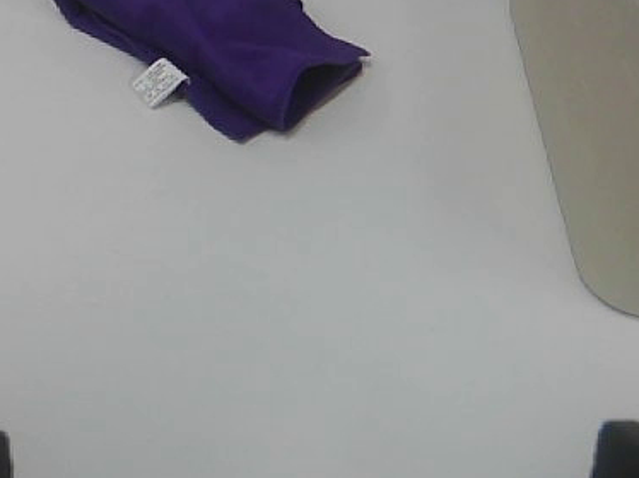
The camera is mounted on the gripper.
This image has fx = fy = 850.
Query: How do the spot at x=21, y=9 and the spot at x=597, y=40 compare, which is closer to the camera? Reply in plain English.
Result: That would be the spot at x=597, y=40.
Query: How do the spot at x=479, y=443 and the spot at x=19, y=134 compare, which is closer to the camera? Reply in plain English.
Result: That would be the spot at x=479, y=443.
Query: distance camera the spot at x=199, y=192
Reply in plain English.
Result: The depth is 46.6 cm.
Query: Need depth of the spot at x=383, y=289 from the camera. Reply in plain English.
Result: 44.1 cm, roughly.
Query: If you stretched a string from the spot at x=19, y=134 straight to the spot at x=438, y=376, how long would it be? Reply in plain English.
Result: Close to 26.3 cm.
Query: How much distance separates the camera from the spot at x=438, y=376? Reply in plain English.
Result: I'd estimate 41.1 cm.
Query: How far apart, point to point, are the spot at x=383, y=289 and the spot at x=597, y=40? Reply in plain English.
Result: Roughly 16.7 cm in a straight line.
